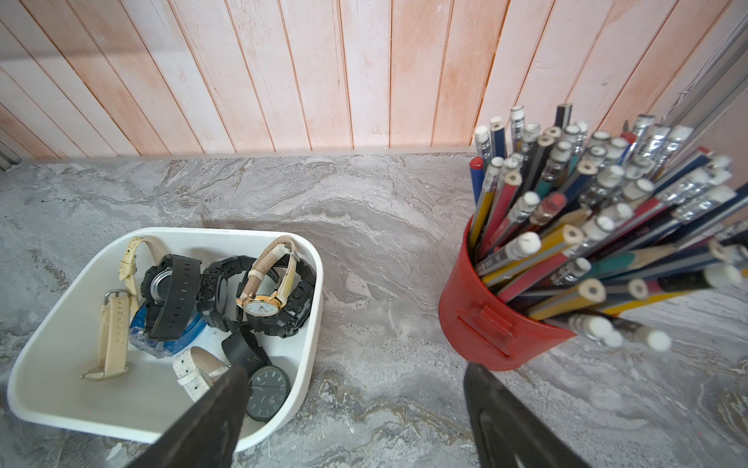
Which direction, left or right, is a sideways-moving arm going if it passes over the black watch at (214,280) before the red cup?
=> right
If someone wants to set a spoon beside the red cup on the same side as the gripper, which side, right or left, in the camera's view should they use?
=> left
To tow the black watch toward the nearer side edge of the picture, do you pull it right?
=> no
